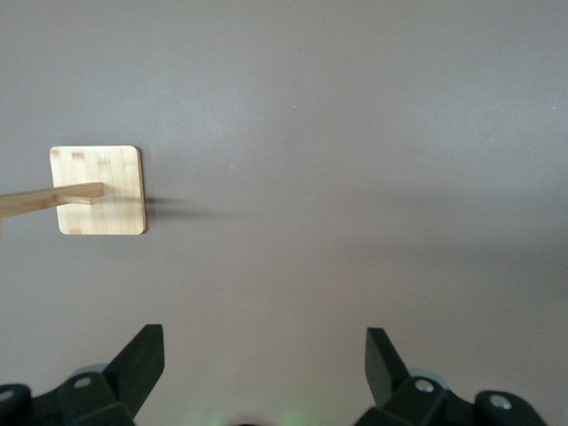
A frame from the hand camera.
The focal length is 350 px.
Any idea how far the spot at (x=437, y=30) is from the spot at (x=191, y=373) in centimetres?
77.1 centimetres
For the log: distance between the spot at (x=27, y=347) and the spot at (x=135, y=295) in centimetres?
26.5 centimetres
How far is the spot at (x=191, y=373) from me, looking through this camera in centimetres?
69.2 centimetres
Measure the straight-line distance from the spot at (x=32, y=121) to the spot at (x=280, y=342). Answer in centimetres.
61.1 centimetres
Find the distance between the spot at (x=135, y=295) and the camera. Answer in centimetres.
66.5 centimetres
